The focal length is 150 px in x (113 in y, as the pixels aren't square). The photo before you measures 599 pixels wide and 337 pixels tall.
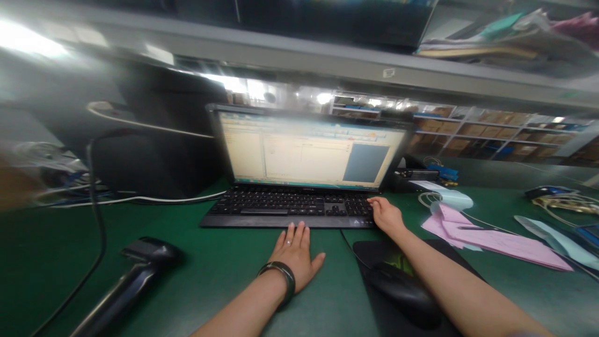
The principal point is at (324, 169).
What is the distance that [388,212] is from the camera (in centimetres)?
35.9

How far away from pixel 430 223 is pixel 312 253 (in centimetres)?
37.0

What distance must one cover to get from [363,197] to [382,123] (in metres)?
0.296

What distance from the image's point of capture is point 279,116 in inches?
12.38

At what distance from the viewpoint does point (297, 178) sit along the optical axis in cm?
41.7

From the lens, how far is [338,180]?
1.385ft

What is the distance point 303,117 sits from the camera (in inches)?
12.56

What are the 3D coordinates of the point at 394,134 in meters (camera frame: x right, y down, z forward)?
(0.162, -0.108, 0.344)

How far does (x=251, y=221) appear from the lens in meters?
0.360

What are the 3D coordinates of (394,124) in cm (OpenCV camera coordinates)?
(15.7, -13.4, 33.3)

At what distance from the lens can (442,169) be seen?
26.84 inches

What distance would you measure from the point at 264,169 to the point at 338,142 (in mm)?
213

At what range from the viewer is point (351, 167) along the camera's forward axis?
0.475 metres

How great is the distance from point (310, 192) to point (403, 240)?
28.0 cm

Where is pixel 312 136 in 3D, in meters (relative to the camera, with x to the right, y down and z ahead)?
(-0.027, -0.101, 0.343)

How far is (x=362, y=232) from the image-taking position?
38.0 cm

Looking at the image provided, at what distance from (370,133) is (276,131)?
8.46 inches

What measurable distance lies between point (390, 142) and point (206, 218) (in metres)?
0.505
